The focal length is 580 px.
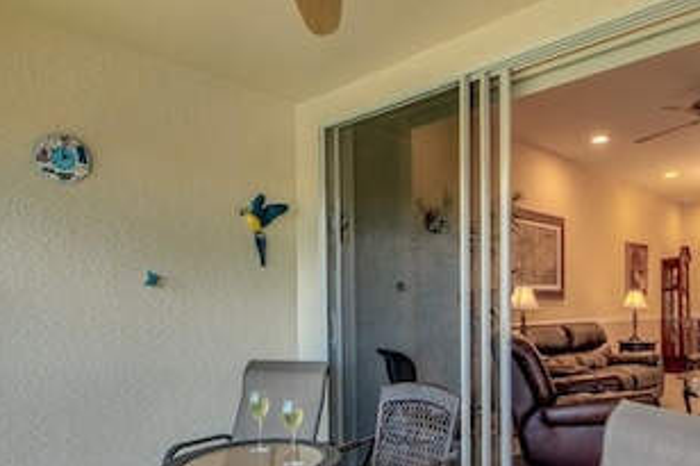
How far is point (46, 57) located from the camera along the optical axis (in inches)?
131

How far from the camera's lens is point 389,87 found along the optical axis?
3659 millimetres

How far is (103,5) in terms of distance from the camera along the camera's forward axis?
3.12m

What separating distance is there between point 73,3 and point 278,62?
1.05 m

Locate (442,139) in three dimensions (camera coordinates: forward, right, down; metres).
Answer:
(3.31, 0.55, -0.51)

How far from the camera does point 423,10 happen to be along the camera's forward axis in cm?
296

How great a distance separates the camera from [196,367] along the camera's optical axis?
363cm

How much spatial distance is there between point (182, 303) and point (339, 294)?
0.99 metres

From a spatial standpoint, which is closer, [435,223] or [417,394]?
[417,394]

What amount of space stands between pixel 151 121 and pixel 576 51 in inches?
93.9

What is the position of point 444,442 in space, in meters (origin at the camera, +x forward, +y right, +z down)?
(2.25, 0.39, 0.86)

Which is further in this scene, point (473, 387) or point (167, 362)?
point (167, 362)

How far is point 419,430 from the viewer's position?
2394mm

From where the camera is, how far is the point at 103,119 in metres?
3.47

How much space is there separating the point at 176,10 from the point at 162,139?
82cm

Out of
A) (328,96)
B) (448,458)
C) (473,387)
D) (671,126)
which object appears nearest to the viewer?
(448,458)

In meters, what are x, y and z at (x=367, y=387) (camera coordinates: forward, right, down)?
(3.75, 0.14, 1.03)

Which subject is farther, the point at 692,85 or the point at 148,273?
the point at 692,85

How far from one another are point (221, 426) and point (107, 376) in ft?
2.51

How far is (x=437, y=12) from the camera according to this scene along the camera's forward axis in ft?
9.78

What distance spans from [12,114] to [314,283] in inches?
74.9

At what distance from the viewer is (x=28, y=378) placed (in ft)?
10.0

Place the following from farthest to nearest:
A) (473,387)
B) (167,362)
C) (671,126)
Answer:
(671,126) > (167,362) > (473,387)
